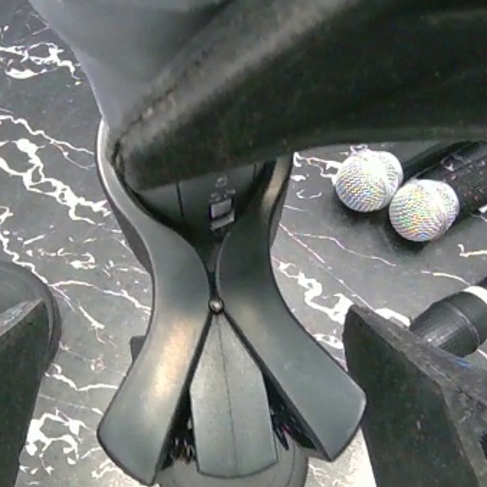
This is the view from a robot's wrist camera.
If every pixel's y were replaced by height minus y, which side would the mic at pixel x=424, y=209 land on, right or left? right
Which side of the gripper, left or right, faces toward the mic at pixel x=424, y=209 in the camera image? right
